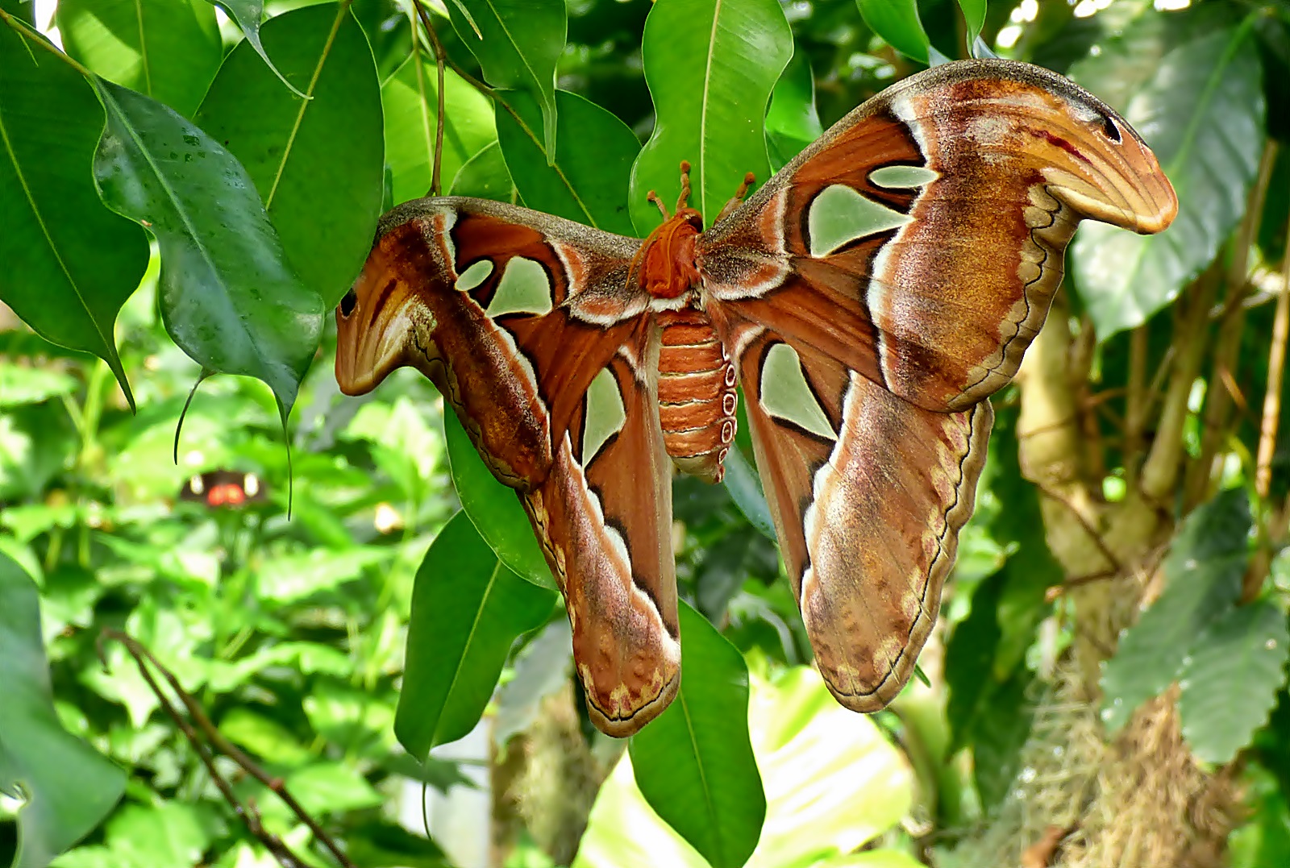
Measured from the camera, the green leaf at 208,247 is 17.0 inches away.
